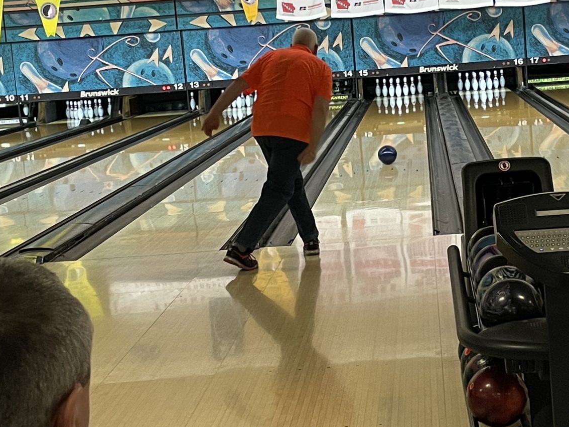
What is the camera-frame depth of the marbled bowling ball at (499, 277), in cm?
244.7
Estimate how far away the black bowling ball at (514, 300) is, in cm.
233.6
